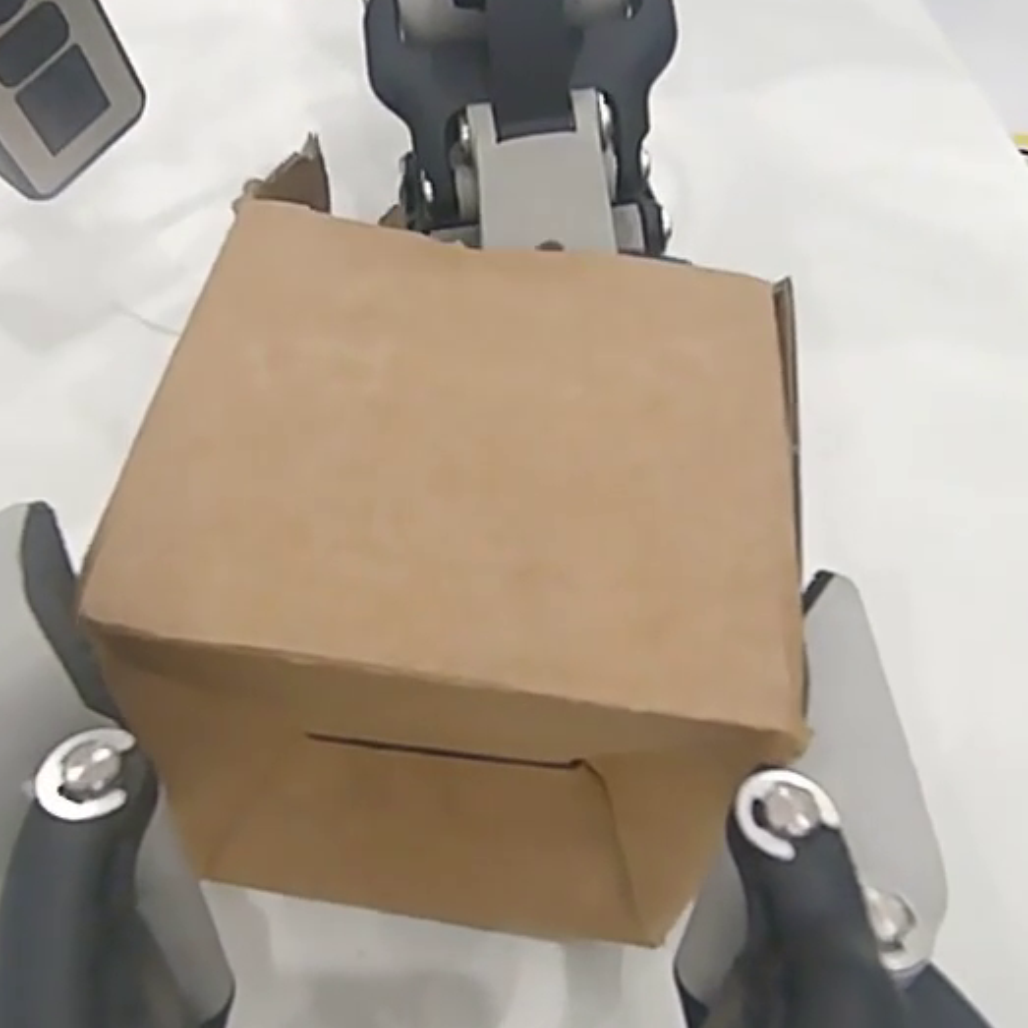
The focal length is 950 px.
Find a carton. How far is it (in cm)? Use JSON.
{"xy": [462, 462], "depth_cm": 11.3}
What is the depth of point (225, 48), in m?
0.306
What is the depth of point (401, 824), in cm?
12.8
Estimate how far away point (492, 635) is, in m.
0.101
